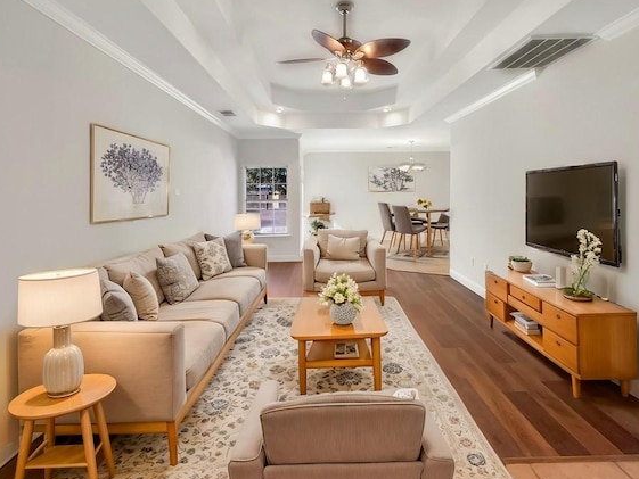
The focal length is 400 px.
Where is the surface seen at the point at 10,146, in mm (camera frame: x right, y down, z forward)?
(-1656, -500, 2205)

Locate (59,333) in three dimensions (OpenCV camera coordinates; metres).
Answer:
(-1.19, 0.44, 1.86)

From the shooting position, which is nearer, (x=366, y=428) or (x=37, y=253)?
(x=366, y=428)

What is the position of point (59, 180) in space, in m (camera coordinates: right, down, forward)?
(-1.67, -0.38, 2.62)

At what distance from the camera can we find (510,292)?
3.55 meters

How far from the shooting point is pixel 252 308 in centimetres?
412

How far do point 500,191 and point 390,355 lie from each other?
253 cm

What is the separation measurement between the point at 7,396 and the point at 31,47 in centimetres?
195

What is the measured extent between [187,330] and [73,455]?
0.96 m

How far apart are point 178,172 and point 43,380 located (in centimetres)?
328

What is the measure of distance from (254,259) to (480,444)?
3459mm

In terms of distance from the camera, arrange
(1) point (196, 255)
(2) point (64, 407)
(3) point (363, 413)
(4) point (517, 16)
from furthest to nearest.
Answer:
(1) point (196, 255) > (4) point (517, 16) > (2) point (64, 407) > (3) point (363, 413)

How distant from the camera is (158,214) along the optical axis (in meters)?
4.15

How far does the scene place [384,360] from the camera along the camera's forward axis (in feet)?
10.7

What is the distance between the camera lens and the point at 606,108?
2885 millimetres

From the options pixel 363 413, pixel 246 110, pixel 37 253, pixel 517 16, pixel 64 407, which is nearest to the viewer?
pixel 363 413

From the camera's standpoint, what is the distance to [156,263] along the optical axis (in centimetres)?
349

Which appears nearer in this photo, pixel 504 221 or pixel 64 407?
pixel 64 407

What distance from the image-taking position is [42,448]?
2044mm

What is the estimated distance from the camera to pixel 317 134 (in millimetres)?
7714

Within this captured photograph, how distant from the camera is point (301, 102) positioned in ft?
21.0

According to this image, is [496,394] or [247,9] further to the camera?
[247,9]

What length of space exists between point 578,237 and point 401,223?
519 centimetres
